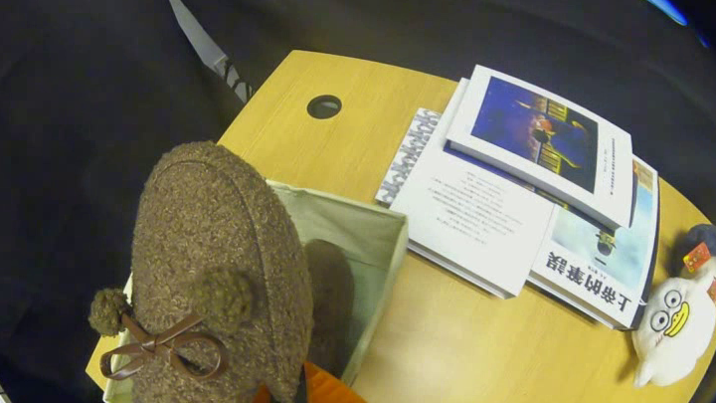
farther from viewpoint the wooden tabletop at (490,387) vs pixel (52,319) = Pixel (52,319).
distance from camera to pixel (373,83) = 54 centimeters.
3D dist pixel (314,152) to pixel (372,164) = 9 centimeters.
